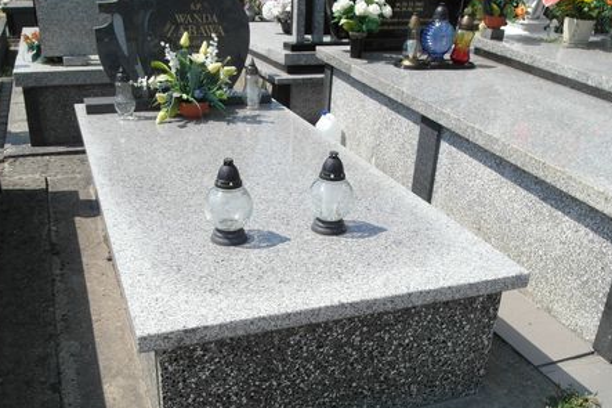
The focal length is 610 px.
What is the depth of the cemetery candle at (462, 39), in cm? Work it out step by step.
Endpoints: (468, 13), (458, 65)
Actual size ≈ 30.2 cm
Apparent size = √((468 - 458)² + (65 - 13)²) = 53 px
Depth = focal length · actual size / apparent size = 610 · 30.2 / 53 = 347.6 cm
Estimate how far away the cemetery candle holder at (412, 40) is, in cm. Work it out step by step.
Endpoints: (416, 13), (406, 68)
Actual size ≈ 35.6 cm
Apparent size = √((416 - 406)² + (68 - 13)²) = 56 px
Depth = focal length · actual size / apparent size = 610 · 35.6 / 56 = 387.8 cm
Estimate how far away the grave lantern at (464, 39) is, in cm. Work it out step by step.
Endpoints: (468, 13), (458, 65)
Actual size ≈ 30.2 cm
Apparent size = √((468 - 458)² + (65 - 13)²) = 53 px
Depth = focal length · actual size / apparent size = 610 · 30.2 / 53 = 347.6 cm
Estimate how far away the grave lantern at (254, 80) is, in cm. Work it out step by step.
Endpoints: (253, 58), (253, 110)
Actual size ≈ 27.8 cm
Apparent size = 110 - 58 = 52 px
Depth = focal length · actual size / apparent size = 610 · 27.8 / 52 = 326.1 cm
